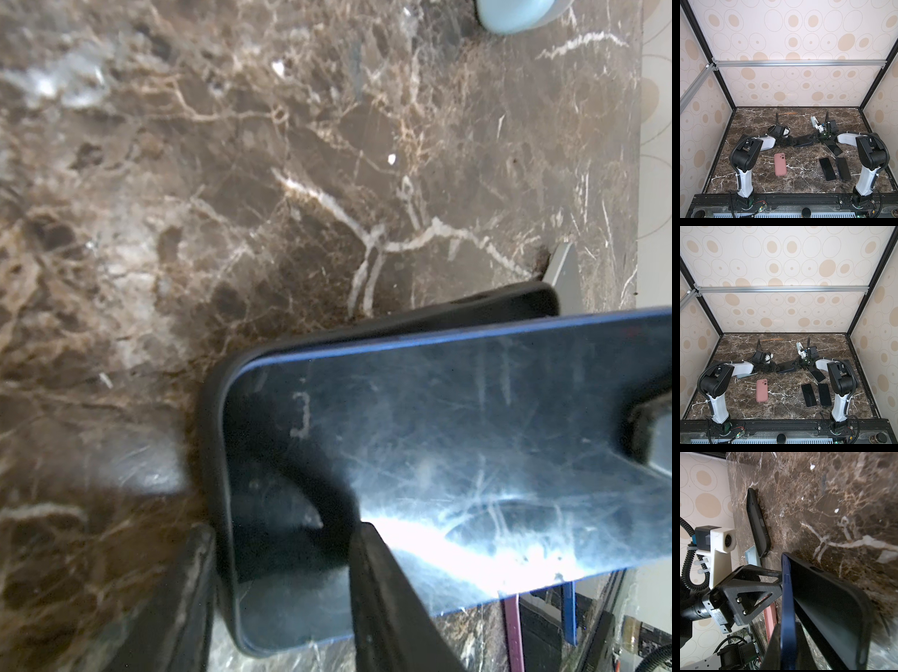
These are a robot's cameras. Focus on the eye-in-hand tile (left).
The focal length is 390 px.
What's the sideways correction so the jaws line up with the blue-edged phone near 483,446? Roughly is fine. 5 cm to the right
